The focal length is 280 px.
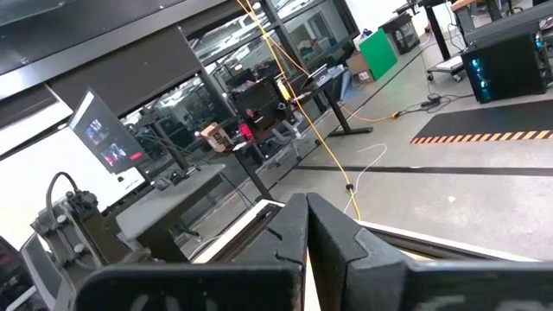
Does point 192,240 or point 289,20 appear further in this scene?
point 289,20

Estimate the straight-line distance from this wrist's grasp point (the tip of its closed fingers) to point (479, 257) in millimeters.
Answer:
432

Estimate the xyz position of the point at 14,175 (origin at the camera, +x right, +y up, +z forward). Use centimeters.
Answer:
(-258.4, -18.3, 267.0)

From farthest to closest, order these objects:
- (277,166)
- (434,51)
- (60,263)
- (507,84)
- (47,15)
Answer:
(434,51), (277,166), (47,15), (507,84), (60,263)

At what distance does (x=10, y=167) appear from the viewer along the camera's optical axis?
2.662 metres

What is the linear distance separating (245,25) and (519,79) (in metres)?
3.518

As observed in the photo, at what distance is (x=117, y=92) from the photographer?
3.213 meters

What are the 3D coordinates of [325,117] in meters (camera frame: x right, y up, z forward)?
(0.780, 0.704, 5.084)

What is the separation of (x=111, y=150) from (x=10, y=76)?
2.528m

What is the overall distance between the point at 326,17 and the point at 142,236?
17.071 feet

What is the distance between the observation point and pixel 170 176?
1541 millimetres

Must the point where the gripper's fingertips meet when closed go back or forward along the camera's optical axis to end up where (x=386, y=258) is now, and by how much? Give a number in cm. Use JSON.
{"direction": "back", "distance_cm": 5.0}

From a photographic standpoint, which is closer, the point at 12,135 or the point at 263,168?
the point at 12,135

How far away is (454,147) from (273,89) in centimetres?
174.0

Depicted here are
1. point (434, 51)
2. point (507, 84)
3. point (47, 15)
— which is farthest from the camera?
point (434, 51)

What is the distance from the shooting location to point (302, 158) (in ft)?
13.254

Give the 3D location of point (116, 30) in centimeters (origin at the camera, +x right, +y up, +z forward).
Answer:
(-193.9, 147.1, 323.4)

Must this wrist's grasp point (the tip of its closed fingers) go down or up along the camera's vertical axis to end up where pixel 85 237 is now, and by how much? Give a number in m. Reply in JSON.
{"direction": "down", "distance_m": 0.094}

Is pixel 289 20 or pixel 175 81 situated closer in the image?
pixel 175 81

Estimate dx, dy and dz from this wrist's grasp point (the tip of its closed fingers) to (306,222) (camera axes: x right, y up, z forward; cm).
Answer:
(-0.4, 0.0, -2.9)

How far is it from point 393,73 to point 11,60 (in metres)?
5.342

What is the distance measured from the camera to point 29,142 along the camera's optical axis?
9.228ft

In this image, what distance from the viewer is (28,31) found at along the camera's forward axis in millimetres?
2836

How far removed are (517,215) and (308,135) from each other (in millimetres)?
3421

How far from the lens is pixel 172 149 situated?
1652 mm

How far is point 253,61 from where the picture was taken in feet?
14.278

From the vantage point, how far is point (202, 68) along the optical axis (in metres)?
3.710
